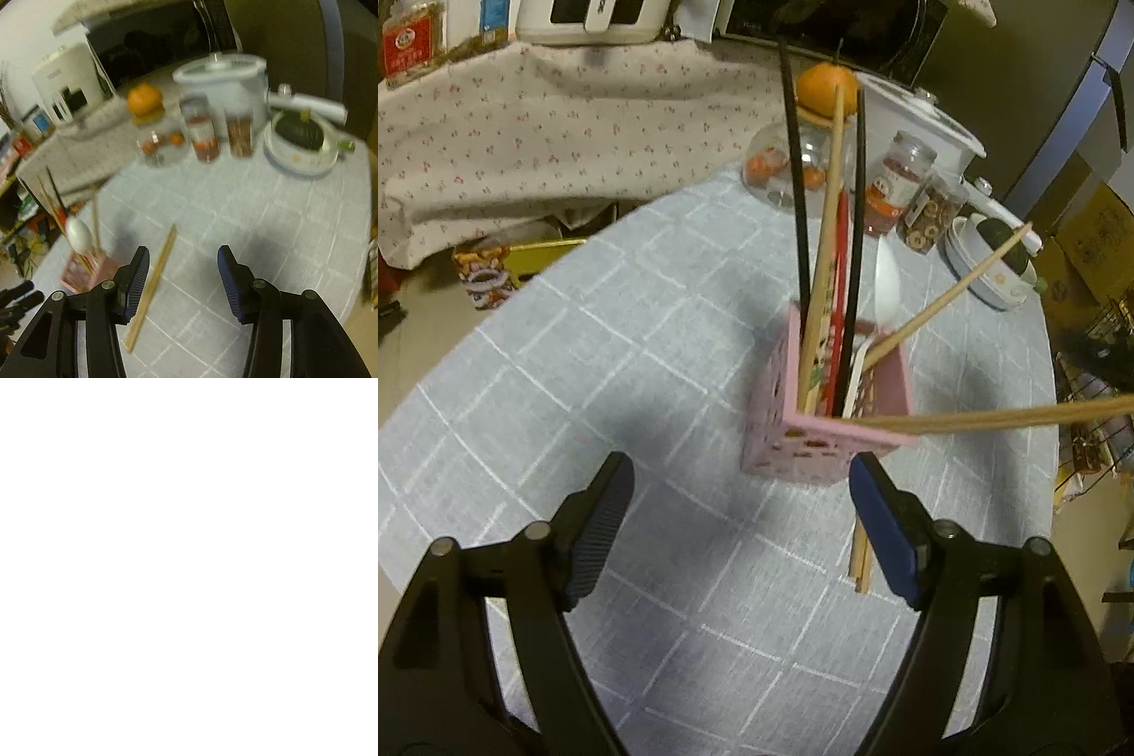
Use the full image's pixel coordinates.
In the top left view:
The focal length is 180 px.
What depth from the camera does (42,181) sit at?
0.581 m

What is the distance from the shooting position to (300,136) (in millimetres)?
265

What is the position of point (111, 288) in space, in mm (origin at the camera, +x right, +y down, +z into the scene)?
(-36, 46, 68)

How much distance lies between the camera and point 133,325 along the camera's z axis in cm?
21.9

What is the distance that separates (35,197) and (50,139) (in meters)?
0.289

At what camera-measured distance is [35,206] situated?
61.5 centimetres

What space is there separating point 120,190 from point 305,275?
0.439m

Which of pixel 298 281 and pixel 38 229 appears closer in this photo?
pixel 298 281

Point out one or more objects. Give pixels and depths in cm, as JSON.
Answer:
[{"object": "grey checked tablecloth", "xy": [256, 220], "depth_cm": 28.9}]

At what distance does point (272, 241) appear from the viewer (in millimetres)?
259

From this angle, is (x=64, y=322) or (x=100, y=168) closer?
(x=64, y=322)

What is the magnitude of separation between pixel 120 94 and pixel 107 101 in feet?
0.207

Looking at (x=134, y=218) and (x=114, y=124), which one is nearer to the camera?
(x=134, y=218)

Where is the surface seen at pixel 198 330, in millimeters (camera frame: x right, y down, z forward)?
(16, 202, 199)

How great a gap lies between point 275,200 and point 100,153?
61.2 cm

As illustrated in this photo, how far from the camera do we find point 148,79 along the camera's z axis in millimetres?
515

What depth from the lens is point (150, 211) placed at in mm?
364

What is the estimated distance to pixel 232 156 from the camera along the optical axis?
0.402 metres
